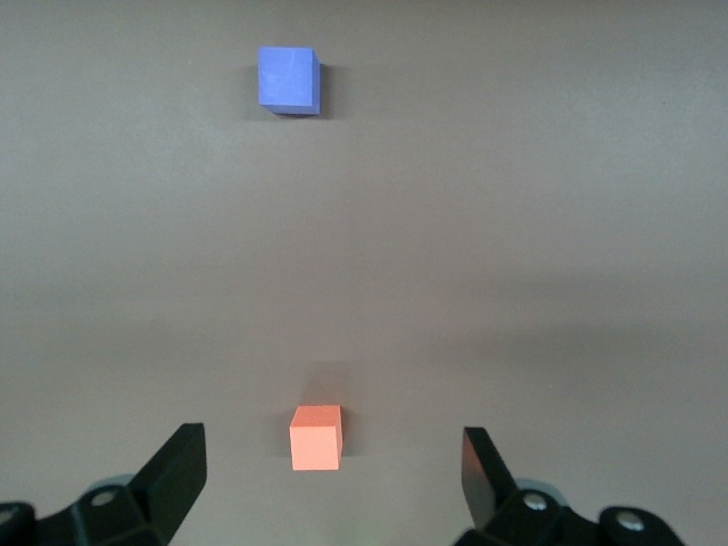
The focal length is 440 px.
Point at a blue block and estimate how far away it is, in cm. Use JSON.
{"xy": [289, 71], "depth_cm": 47.9}
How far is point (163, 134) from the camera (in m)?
0.553
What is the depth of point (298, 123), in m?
0.547
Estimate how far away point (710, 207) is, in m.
0.555
